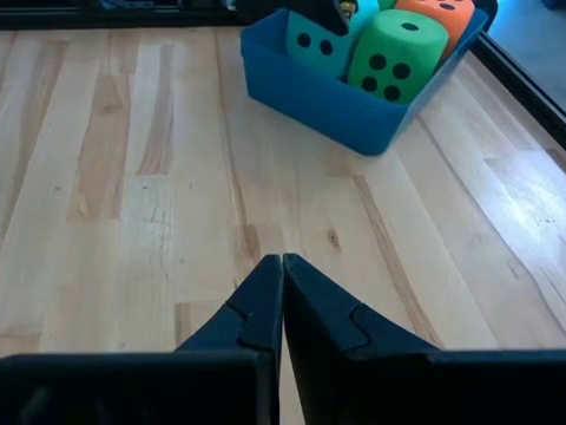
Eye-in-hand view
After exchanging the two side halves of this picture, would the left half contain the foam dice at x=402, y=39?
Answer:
yes
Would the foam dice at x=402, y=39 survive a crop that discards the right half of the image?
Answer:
no
